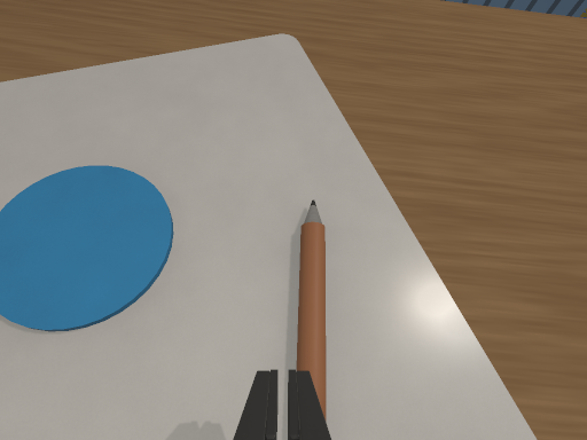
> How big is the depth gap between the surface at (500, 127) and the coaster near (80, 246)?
roughly 6.4 centimetres
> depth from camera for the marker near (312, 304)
roughly 14.8 centimetres
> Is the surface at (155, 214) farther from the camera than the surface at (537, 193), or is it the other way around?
the surface at (537, 193)
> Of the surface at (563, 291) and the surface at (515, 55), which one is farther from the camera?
the surface at (515, 55)
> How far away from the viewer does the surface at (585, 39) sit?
roughly 28.1 centimetres
